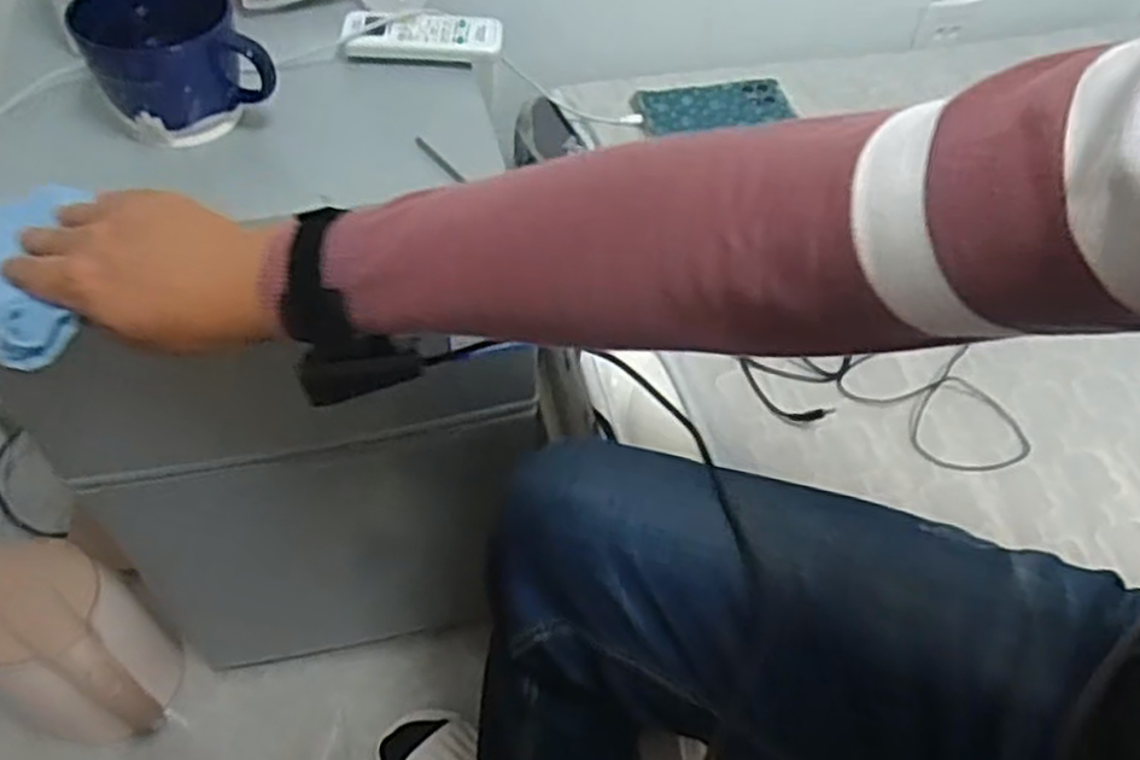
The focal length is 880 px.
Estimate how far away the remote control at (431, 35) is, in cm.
69.8
